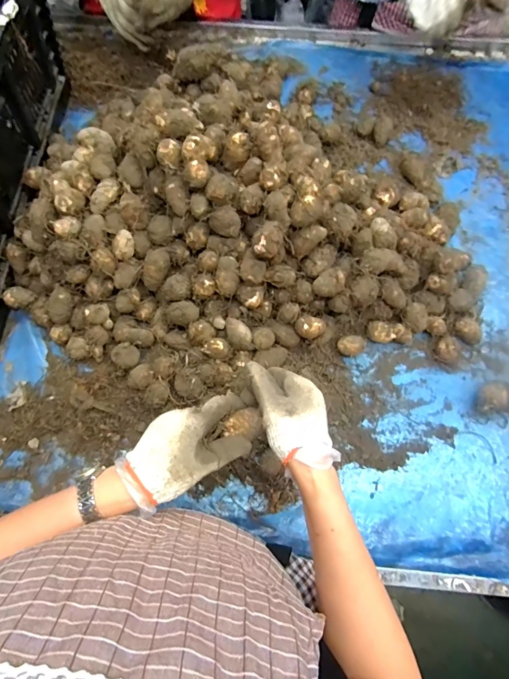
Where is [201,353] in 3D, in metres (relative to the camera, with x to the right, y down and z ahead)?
(-0.085, 0.023, 0.563)

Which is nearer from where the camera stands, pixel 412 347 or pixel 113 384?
pixel 113 384

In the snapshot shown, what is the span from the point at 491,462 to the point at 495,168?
56.7cm

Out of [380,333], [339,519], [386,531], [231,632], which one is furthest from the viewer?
[380,333]

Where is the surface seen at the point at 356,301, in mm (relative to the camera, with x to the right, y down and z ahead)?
(151, -55, 558)

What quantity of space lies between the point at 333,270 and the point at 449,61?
2.125 feet

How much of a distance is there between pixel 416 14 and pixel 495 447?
0.718 metres

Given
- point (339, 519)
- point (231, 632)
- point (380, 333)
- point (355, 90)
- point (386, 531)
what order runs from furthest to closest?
1. point (355, 90)
2. point (380, 333)
3. point (386, 531)
4. point (339, 519)
5. point (231, 632)

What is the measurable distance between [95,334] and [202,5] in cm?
76.1

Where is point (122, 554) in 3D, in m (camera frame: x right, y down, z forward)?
(-0.102, 0.166, 0.265)

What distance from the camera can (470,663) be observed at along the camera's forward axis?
3.476 feet

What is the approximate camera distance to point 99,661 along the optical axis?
187mm

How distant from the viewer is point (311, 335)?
56.6cm

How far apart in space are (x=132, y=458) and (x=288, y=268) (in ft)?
1.116

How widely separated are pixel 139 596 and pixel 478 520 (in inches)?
19.90

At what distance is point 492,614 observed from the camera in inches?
44.31

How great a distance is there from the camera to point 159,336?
0.582m

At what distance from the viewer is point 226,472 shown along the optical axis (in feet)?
1.722

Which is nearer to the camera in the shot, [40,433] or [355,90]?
[40,433]

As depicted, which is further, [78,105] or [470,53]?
[470,53]

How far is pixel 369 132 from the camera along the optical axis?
0.747 metres

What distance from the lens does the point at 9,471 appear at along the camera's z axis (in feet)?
1.671

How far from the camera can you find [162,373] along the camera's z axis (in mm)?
551
